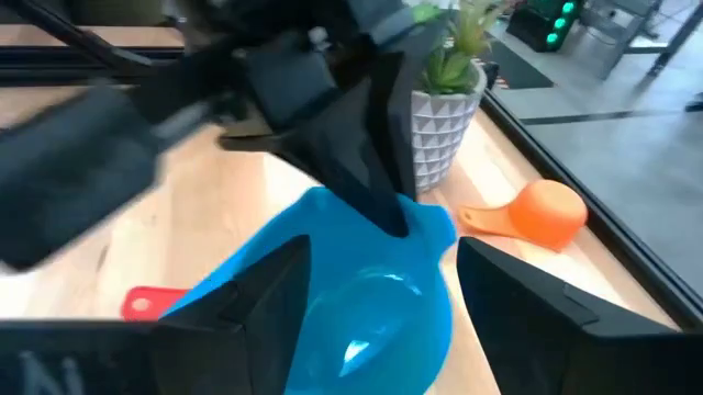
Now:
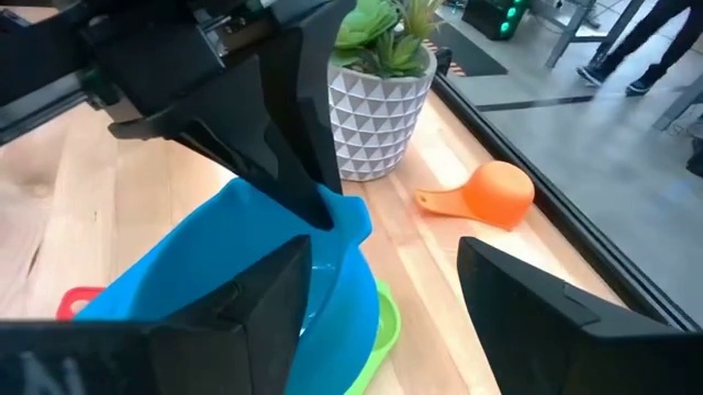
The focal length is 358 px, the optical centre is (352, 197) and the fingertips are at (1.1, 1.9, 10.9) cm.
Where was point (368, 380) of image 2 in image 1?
out of view
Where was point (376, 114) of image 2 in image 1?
[423, 130]
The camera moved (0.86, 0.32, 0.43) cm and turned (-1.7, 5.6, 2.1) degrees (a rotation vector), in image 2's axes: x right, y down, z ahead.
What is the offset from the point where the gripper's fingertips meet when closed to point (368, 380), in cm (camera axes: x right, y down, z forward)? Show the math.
Match in image 1: out of view, so can't triangulate
Estimated depth ≈ 23.6 cm
Right of the camera = (x − centre x) × depth / focal length = (368 − 352) × 23.6 / 358 = 1.1 cm
Down from the camera = (y − centre y) × depth / focal length = (380 − 197) × 23.6 / 358 = 12.1 cm
From the fingertips = (right, down, depth) − fingertips = (1.1, 12.1, 23.6) − (1.1, 1.9, 10.9) = (0.0, 10.2, 12.7) cm
Between the fingers? no
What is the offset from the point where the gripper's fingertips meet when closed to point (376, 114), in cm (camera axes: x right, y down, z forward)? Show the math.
Match in image 1: (423, 130)
Lens distortion: small
With the camera's turn undone = (423, 130) rotated by (1.7, -5.6, -2.1) degrees = (385, 118)
Disparity in x = 385 − 376 = 9 px, too small to triangulate
Estimated depth ≈ 32.4 cm
Right of the camera = (x − centre x) × depth / focal length = (376 − 352) × 32.4 / 358 = 2.2 cm
Down from the camera = (y − centre y) × depth / focal length = (114 − 197) × 32.4 / 358 = -7.5 cm
From the fingertips = (right, down, depth) − fingertips = (2.2, -7.5, 32.4) − (1.1, 1.9, 10.9) = (1.1, -9.4, 21.5) cm
Between the fingers? no
